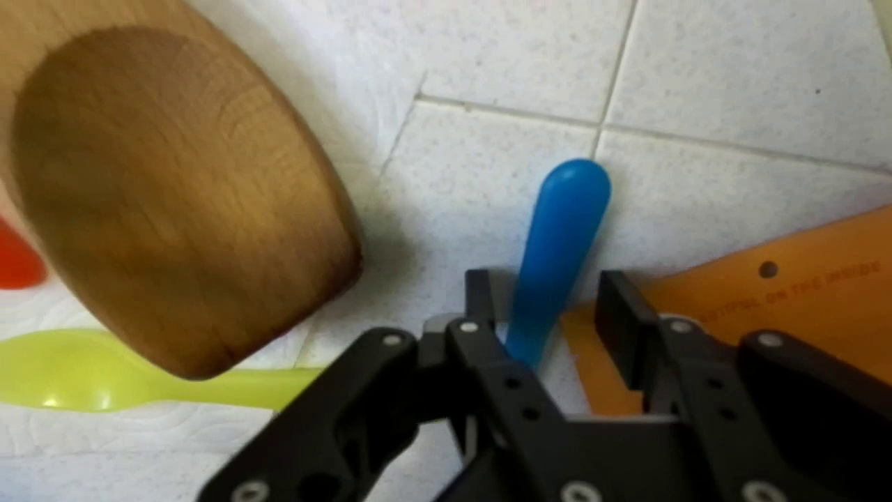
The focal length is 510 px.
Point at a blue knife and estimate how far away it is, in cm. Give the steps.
Location: (561, 236)
Opposite edges: (524, 251), (581, 272)
Span in the image = √((581 - 524)² + (272 - 251)²) = 61 px
True span ≈ 2.0 cm
Distance = focal length · true span / span in the image = 510 · 2.0 / 61 = 16.7 cm
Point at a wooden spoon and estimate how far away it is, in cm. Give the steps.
Location: (180, 203)
Opposite edges: (45, 260), (257, 67)
Span in the image = √((257 - 45)² + (260 - 67)²) = 287 px
True span ≈ 6.7 cm
Distance = focal length · true span / span in the image = 510 · 6.7 / 287 = 11.9 cm
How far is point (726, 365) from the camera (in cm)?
10.3
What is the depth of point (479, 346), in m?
0.118
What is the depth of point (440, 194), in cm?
16.0
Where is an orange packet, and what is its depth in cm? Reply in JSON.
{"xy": [780, 286], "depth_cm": 16.5}
